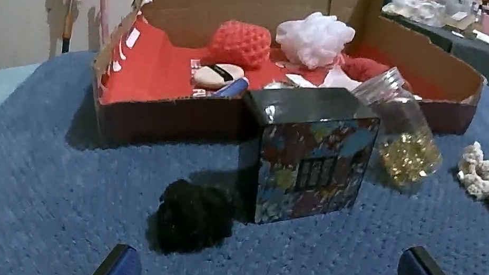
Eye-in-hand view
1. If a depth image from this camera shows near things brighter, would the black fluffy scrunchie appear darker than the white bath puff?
No.
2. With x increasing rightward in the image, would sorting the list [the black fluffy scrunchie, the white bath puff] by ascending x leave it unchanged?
Yes.
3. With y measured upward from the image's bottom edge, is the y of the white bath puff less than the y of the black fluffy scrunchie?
No.
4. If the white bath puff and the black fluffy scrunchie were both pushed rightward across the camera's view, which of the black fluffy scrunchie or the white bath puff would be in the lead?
The white bath puff.
